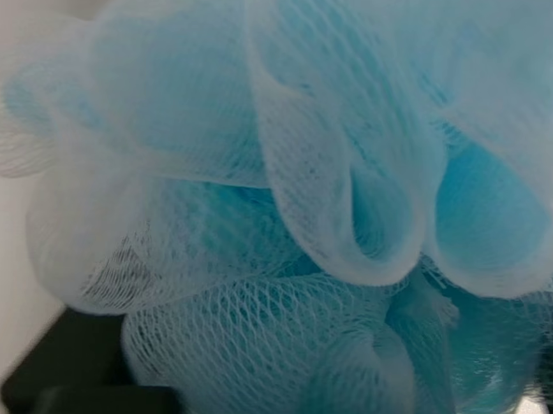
Out of the spot at pixel (x=41, y=328) and the spot at pixel (x=516, y=382), the one further from the camera is the spot at pixel (x=41, y=328).
The spot at pixel (x=10, y=34) appears at a camera distance of 0.141 meters.
Measured from the camera, the spot at pixel (x=39, y=193) sits behind the spot at pixel (x=259, y=313) by 0.082 meters.
From the viewpoint of this photo, the spot at pixel (x=17, y=193) is 0.156 meters away.
Going straight from the spot at pixel (x=17, y=193) to the spot at pixel (x=13, y=221) covers 0.012 meters.
The spot at pixel (x=13, y=221) is at a depth of 0.161 meters.
